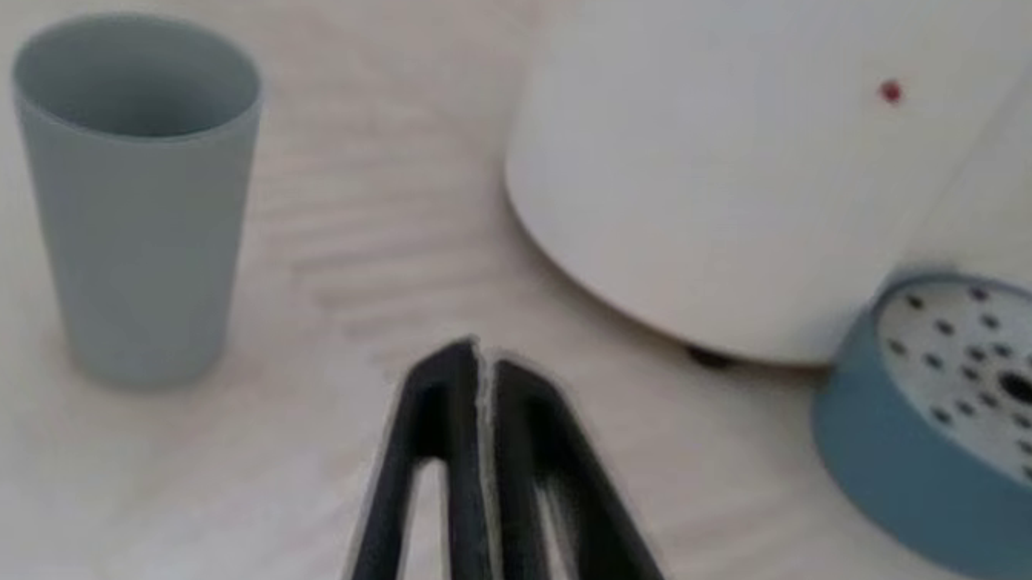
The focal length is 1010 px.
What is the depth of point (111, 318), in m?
0.347
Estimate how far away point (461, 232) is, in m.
0.474
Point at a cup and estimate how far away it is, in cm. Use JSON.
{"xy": [143, 206], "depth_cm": 31.1}
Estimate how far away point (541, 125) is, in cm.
43.2
